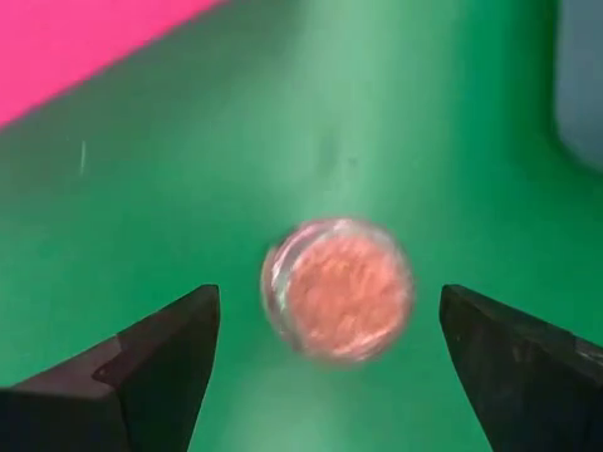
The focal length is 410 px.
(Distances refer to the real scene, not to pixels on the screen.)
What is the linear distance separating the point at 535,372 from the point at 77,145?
0.507 feet

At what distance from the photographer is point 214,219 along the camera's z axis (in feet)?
0.497

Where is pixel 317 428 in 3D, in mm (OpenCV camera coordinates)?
(6, 78, 154)

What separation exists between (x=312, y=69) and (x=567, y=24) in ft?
0.329

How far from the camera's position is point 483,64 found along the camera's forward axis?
166mm

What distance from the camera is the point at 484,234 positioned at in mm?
164

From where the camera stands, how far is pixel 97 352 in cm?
6.7

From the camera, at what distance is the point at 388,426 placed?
0.158 meters

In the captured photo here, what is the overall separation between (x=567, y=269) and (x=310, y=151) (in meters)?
0.116

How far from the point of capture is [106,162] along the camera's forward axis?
0.148 metres

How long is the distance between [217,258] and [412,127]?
0.300 feet

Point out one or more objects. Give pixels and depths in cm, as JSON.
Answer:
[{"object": "pale pink spice jar", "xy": [338, 291], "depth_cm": 10.2}]

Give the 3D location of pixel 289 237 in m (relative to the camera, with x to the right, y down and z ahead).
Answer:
(-0.005, 0.005, 0.154)

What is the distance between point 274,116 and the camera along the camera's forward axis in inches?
6.11

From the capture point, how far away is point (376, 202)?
159 millimetres
